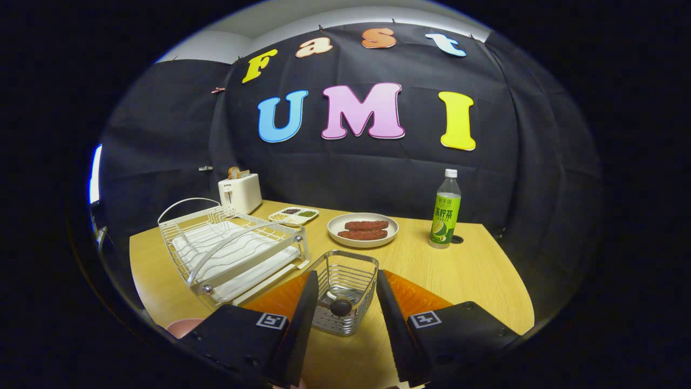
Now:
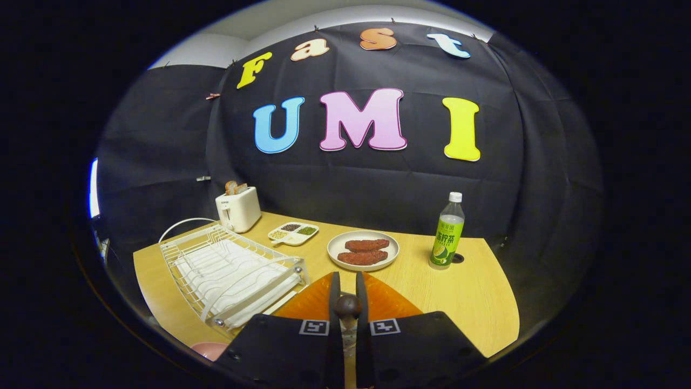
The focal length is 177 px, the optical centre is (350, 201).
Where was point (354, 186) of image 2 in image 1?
[354, 172]
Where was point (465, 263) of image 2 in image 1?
[465, 244]
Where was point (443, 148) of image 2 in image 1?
[440, 137]
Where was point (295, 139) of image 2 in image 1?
[297, 128]
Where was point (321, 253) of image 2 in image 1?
[321, 233]
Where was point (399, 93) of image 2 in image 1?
[398, 87]
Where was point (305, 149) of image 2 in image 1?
[307, 138]
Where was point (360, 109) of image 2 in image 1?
[361, 101]
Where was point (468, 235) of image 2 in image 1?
[466, 221]
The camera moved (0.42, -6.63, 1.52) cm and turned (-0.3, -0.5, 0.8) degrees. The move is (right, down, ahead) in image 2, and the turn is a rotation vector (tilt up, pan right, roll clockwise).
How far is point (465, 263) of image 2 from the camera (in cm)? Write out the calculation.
Same point in image 1: (465, 244)
Lens distortion: too large to triangulate
Depth ≈ 36.6 cm
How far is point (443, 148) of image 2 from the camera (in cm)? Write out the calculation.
Same point in image 1: (440, 137)
Lens distortion: too large to triangulate
Depth ≈ 55.4 cm
